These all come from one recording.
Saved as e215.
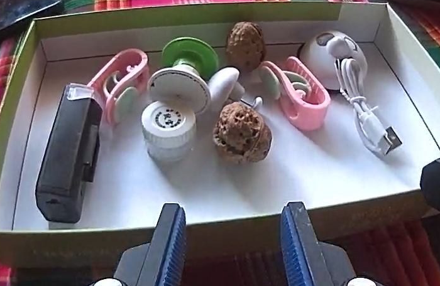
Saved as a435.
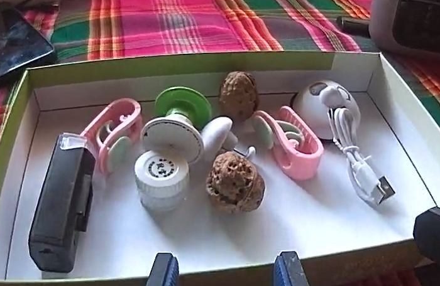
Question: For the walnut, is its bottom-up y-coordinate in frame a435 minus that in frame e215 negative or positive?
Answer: negative

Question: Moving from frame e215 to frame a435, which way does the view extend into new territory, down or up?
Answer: up

